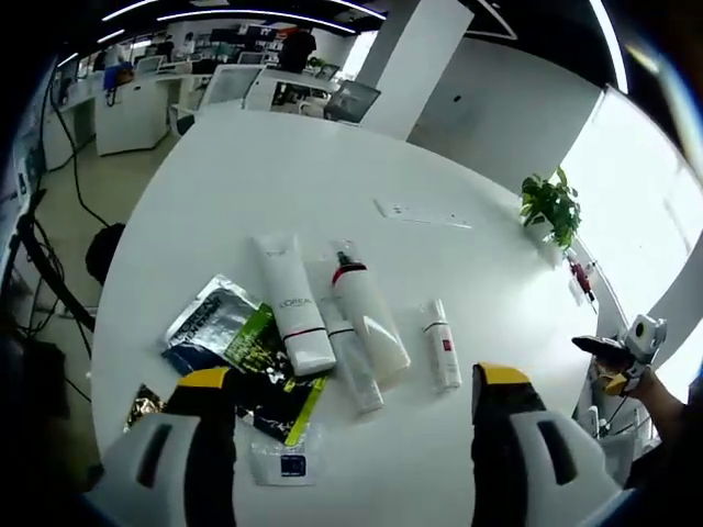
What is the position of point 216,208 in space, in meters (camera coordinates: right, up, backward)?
(-0.210, 0.084, -0.299)

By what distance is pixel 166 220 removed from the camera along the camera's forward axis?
0.812ft

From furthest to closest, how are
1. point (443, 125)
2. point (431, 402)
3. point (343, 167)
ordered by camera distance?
1. point (443, 125)
2. point (343, 167)
3. point (431, 402)

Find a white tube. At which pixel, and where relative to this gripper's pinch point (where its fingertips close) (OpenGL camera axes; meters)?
(294, 302), offset (-0.057, 0.013, -0.095)

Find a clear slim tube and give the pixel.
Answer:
(355, 358)

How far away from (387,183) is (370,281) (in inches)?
14.14

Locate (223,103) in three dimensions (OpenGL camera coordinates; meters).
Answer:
(-0.880, 1.066, -1.080)

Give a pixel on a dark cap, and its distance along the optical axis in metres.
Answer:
(348, 261), 0.272 metres

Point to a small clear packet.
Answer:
(289,460)

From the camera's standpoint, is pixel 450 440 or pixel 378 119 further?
pixel 378 119

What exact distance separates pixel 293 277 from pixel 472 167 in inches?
120.26

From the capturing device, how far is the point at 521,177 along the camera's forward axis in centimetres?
198.3

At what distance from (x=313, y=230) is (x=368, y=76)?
2.841 metres

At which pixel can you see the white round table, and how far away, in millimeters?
(330, 165), 506 millimeters

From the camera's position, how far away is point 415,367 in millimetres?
249

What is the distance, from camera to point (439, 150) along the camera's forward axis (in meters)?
2.947

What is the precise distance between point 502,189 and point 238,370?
171.4 centimetres

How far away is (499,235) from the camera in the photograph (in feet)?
2.107

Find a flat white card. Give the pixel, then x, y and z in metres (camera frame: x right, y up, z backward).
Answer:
(422, 215), at (0.149, 0.108, -0.497)

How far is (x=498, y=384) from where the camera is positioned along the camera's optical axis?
2.77 inches

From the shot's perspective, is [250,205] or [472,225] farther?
[472,225]

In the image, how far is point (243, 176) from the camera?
370 millimetres

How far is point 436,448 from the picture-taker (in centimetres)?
18.4
